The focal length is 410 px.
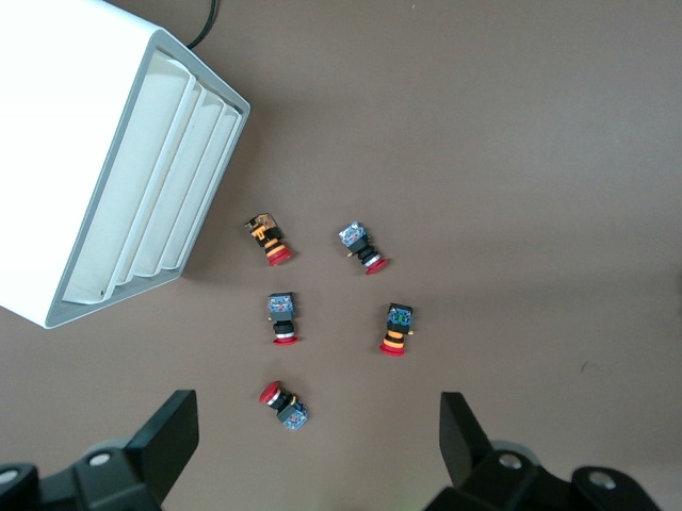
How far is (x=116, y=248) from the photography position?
0.439 meters

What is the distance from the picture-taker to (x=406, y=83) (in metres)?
0.602

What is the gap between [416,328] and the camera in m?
0.647

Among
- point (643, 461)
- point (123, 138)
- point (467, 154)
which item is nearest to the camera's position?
point (123, 138)

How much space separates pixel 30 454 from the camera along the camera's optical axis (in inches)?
27.48

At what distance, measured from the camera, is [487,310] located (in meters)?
0.640

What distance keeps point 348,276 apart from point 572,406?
1.357ft

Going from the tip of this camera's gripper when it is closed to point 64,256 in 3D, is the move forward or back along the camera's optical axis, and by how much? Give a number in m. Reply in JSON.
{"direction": "forward", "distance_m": 0.199}

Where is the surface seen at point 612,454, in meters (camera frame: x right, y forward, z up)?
(0.432, 0.661, -0.313)

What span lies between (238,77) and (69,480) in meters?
0.612

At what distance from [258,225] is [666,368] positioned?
669 mm

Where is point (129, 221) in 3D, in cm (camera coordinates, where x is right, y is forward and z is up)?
(-22.9, 43.8, 4.1)

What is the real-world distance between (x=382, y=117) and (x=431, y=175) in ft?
0.367

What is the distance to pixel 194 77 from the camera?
0.411 m

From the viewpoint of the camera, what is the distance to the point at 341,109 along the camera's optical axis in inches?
24.03

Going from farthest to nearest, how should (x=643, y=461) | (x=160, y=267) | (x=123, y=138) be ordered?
(x=643, y=461)
(x=160, y=267)
(x=123, y=138)

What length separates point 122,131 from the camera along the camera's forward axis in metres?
0.354

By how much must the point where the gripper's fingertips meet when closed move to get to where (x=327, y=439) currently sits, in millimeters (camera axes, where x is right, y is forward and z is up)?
(-17, 511, -232)

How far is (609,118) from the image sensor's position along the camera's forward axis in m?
0.598

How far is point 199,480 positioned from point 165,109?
1.969ft

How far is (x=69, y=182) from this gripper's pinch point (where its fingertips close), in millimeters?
324

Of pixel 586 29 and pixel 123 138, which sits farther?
pixel 586 29

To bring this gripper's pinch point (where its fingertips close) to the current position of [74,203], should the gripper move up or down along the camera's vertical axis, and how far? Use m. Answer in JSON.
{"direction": "up", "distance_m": 0.111}

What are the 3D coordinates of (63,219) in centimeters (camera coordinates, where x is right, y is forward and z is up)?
(-24.7, 35.9, 3.5)

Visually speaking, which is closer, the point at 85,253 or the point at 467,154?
the point at 85,253

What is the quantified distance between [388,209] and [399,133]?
0.369 ft

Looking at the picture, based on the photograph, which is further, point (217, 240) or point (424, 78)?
point (217, 240)
